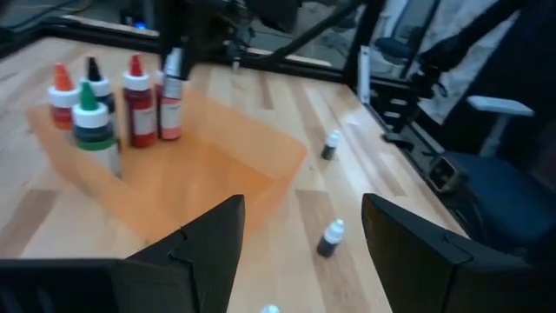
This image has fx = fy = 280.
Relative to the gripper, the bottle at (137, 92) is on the left.
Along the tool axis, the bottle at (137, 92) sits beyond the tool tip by 0.249 meters.
